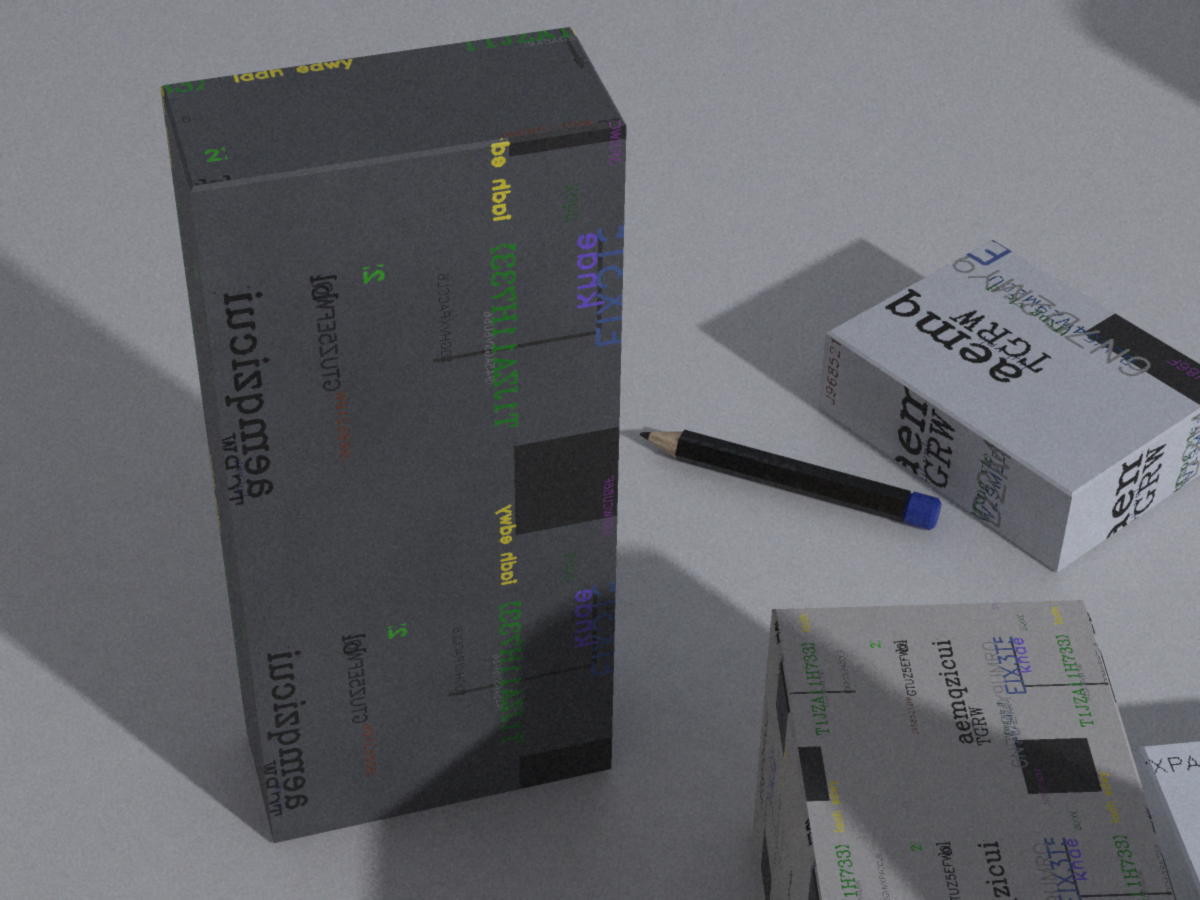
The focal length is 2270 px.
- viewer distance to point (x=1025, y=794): 44.9 cm
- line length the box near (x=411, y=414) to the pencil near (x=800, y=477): 18.6 cm
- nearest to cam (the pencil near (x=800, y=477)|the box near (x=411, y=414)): The box
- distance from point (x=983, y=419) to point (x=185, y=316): 24.1 cm
